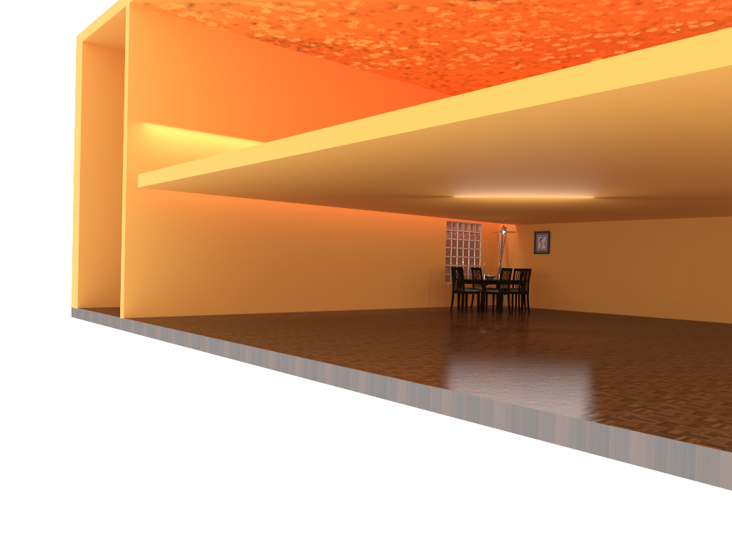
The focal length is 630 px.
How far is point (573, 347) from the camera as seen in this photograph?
651 cm

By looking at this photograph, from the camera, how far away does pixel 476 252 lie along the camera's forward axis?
13.2 m

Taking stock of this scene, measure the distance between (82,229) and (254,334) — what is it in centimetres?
467

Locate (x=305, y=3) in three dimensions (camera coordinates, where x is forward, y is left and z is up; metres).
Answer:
(8.31, 0.79, 3.55)

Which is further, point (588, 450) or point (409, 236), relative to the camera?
point (409, 236)

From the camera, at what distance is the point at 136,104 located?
8.52 meters

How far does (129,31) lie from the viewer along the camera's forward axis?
8.43m

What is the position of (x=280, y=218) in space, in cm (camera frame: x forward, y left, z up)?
(1005, 135, 89)

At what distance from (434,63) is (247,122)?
11.0ft

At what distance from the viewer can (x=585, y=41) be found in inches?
371

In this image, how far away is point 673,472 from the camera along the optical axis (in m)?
2.99

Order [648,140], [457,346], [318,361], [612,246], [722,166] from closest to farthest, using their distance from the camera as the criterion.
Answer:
[648,140] < [318,361] < [722,166] < [457,346] < [612,246]

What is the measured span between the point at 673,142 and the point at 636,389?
177cm

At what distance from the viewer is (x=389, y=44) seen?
9.76 meters

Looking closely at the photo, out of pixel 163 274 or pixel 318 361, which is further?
pixel 163 274

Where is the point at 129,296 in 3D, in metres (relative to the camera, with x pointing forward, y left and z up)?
(8.53, 3.18, -0.29)

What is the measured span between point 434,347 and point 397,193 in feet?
8.39

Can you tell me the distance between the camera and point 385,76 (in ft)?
37.3

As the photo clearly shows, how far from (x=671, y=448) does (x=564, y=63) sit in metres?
8.79

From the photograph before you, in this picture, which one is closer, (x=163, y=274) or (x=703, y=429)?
(x=703, y=429)

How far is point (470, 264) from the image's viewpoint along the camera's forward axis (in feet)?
42.9

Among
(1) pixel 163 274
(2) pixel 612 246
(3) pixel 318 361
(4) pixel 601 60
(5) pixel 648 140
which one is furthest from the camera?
(2) pixel 612 246

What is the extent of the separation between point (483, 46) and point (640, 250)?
15.2 feet
